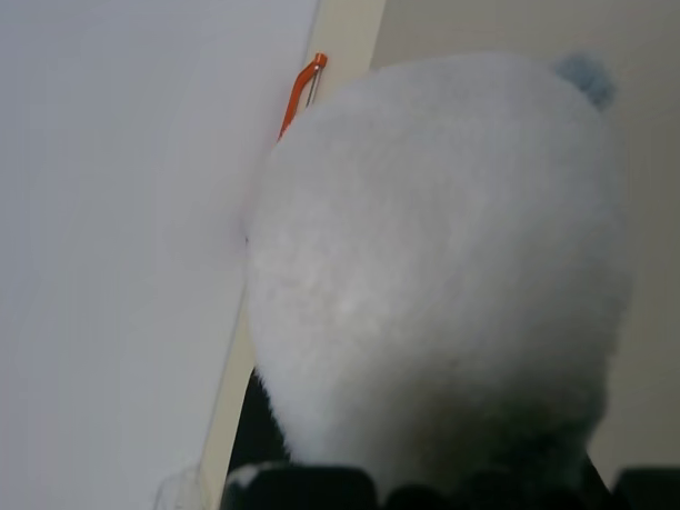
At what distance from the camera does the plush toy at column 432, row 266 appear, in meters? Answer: 0.087
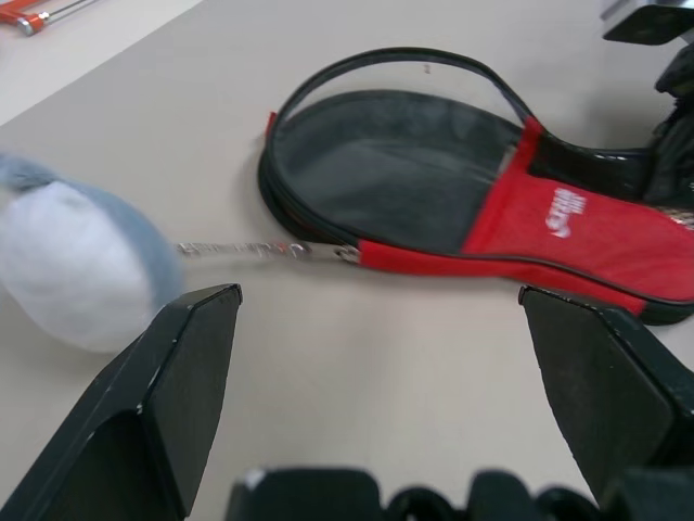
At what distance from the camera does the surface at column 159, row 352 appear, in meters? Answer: 0.066
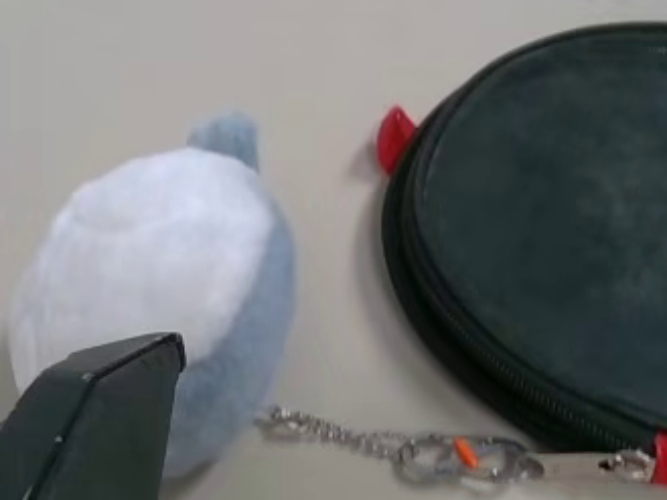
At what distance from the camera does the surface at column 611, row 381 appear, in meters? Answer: 0.204
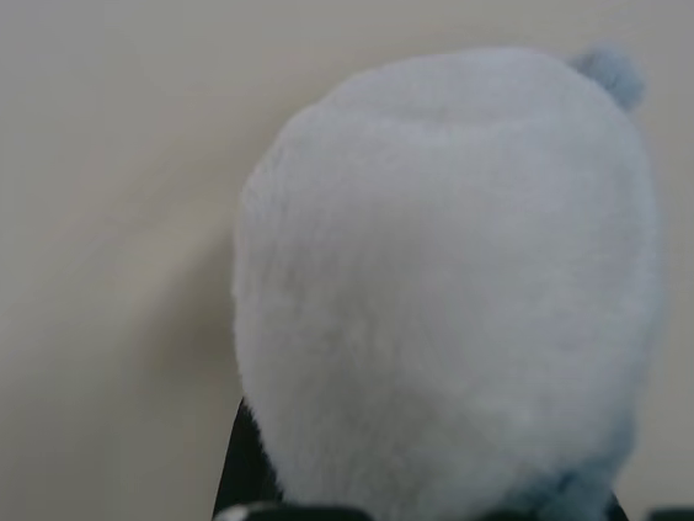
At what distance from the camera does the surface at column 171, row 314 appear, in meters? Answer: 0.133
